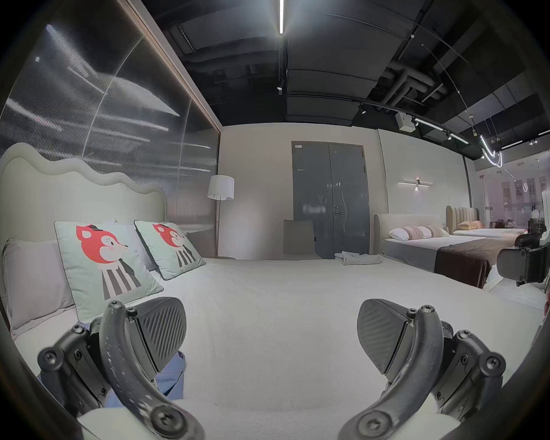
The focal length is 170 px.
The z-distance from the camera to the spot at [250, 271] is 101.4 cm.
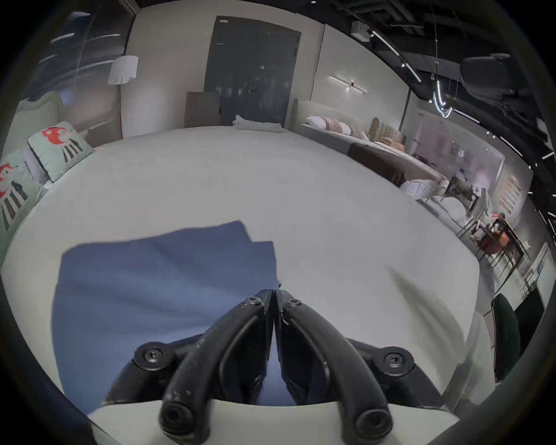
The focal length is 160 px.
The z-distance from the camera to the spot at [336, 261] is 19.7 cm.
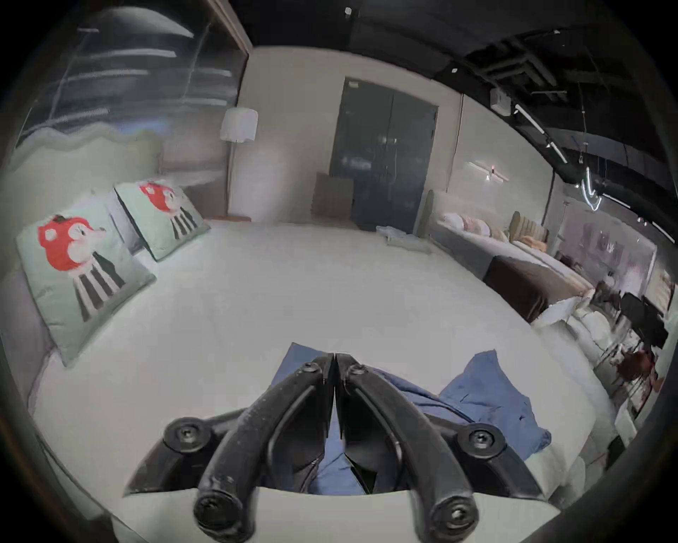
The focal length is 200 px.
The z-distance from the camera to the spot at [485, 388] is 31.1 cm.
